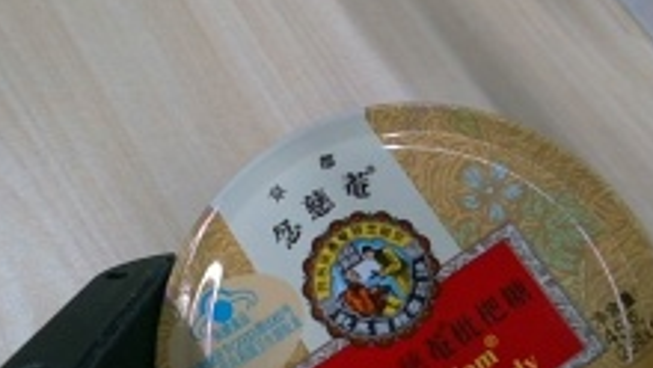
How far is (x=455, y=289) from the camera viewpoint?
0.235 ft

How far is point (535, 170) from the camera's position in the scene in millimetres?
75

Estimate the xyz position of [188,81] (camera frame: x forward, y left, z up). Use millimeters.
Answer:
(168, 35, 26)

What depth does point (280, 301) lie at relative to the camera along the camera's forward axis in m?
0.073

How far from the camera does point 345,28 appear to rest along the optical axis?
17.2cm

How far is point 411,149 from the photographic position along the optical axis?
7.7cm

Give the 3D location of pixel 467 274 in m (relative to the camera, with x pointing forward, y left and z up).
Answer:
(0.072, -0.016, -0.010)

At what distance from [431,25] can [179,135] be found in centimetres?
7.1

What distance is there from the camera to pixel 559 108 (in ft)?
0.534

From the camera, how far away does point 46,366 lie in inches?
2.54

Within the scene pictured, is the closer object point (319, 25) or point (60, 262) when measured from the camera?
point (60, 262)

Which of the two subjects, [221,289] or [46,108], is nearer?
[221,289]

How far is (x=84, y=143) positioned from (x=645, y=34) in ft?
0.479

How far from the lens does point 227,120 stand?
0.164 m

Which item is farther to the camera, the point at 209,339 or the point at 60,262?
the point at 60,262

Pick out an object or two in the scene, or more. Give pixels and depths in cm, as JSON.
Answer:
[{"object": "candy tin", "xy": [422, 360], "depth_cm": 6.9}]

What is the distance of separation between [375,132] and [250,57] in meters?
0.098
